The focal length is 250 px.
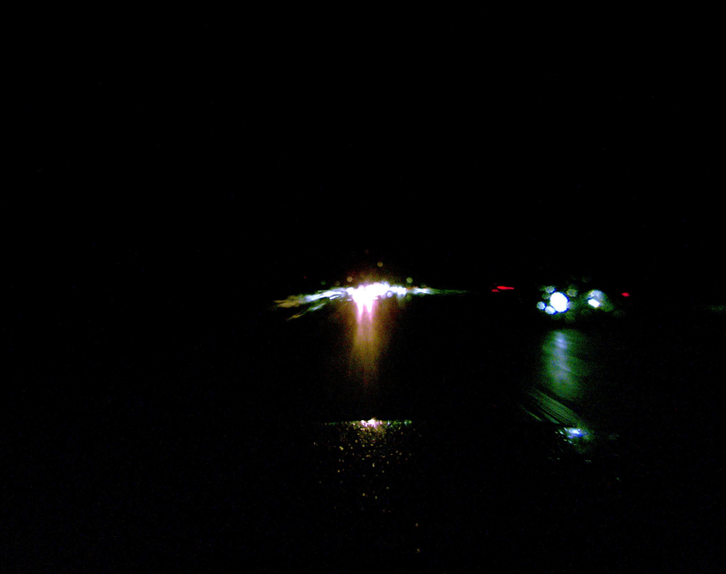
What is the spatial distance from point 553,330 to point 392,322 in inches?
238

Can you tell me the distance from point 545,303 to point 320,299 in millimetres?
25470

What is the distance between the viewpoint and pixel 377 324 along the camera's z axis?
11.3 m

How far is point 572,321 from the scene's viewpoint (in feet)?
34.6

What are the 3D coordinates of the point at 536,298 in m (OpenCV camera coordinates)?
(7.67, 0.40, 11.37)

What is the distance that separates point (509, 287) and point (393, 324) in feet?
21.7

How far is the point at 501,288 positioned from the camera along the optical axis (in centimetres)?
1310

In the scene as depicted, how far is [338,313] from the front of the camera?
16.6m

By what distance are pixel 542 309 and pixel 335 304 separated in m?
18.6

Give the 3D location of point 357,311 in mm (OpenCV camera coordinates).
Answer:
(-513, 1518, 18106)

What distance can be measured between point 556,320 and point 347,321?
917 centimetres

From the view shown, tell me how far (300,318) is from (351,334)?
6365 millimetres

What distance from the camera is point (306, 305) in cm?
2389

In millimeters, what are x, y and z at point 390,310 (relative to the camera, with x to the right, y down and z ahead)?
(1748, 1452, 17482)

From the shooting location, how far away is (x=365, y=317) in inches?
555

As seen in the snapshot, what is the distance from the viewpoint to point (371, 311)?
17132 millimetres

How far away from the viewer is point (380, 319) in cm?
1305

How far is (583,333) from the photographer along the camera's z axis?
808 cm
